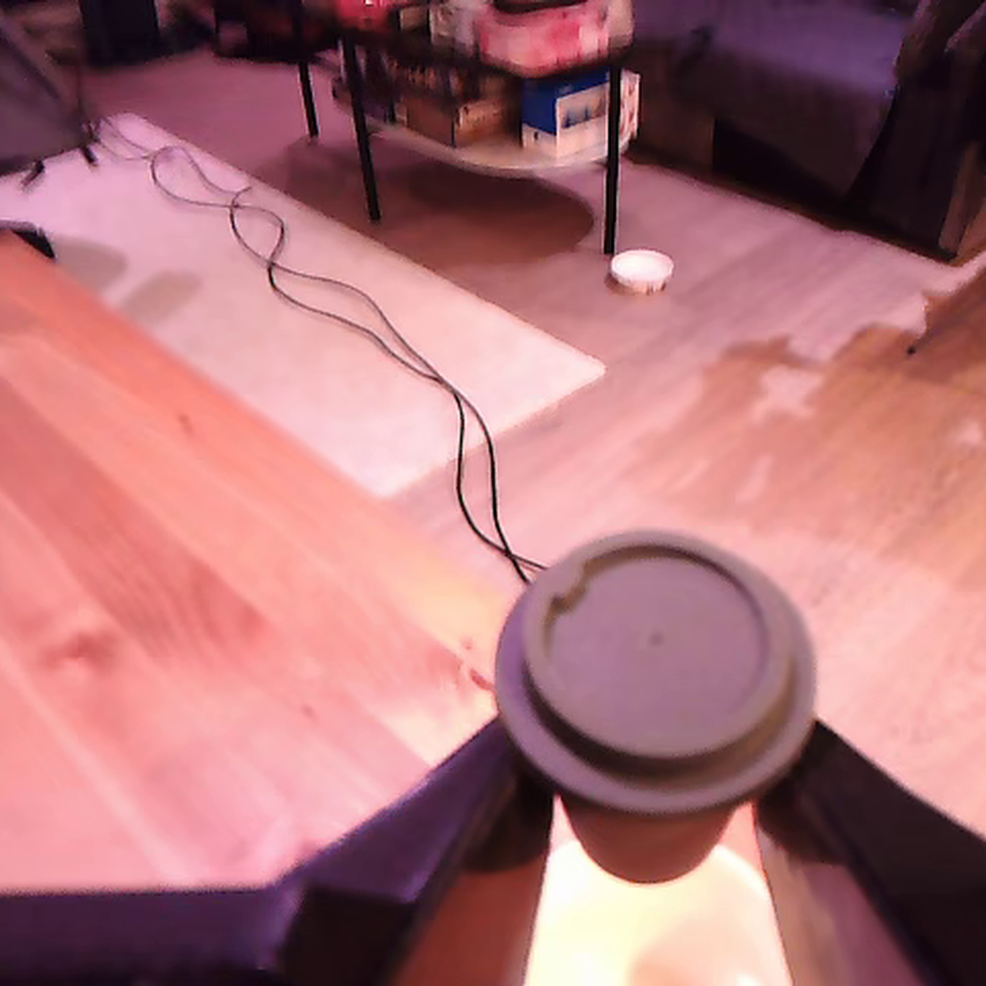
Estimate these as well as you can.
What's the range from the camera to the coffee capsule? 0.098 m
Quick one: is the coffee capsule under 0.06 m wide? (yes/no) yes
